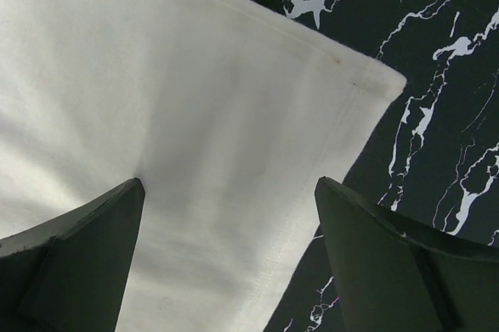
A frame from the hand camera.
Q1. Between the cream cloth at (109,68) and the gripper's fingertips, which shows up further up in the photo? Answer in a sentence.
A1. In the photo, the cream cloth at (109,68) appears further up.

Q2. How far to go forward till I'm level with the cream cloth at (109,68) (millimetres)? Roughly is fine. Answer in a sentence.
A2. The remaining forward travel before the fingers are even with the cream cloth is 27 mm.

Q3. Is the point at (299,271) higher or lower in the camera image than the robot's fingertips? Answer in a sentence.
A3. The point at (299,271) is lower in the camera image.

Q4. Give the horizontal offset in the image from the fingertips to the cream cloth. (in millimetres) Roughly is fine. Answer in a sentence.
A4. Taken left-right from the claw, the cream cloth is located 46 mm to the left.

